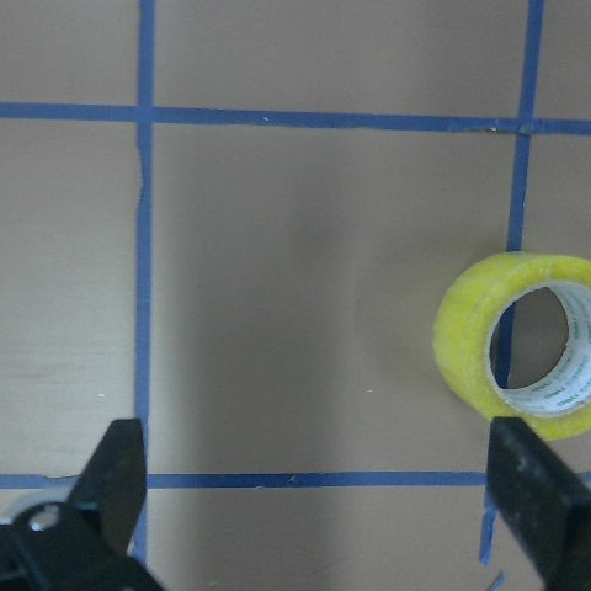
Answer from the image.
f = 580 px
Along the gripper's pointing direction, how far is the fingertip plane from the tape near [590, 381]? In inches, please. Around 7.6 in to go.
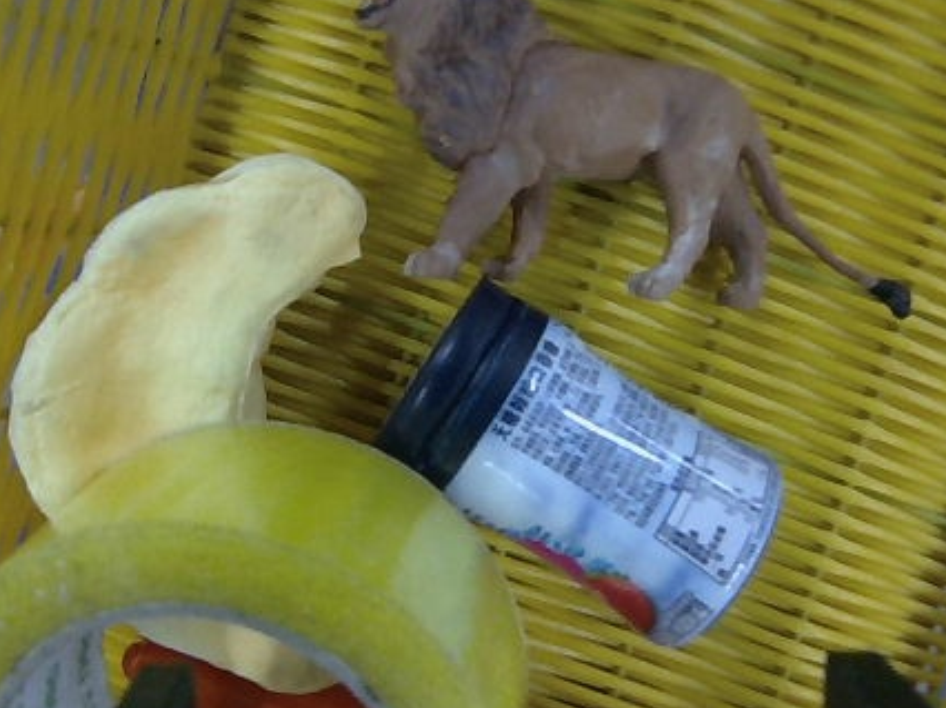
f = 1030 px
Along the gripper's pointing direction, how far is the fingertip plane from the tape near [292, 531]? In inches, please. Around 0.4 in to go.
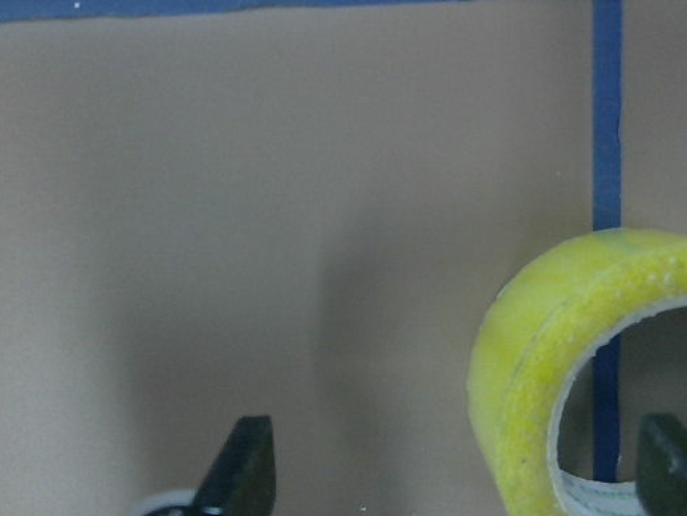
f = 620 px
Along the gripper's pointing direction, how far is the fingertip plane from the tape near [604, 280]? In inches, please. Around 0.6 in to go.
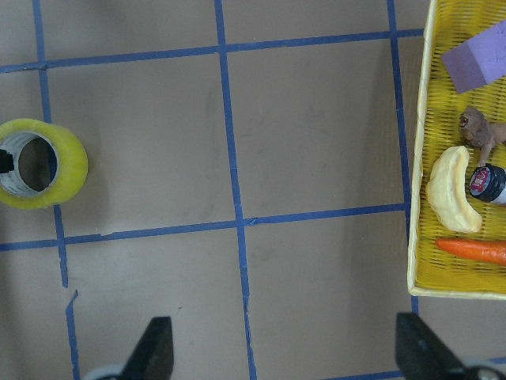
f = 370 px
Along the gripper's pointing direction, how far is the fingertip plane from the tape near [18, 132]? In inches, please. Around 11.5 in to go.
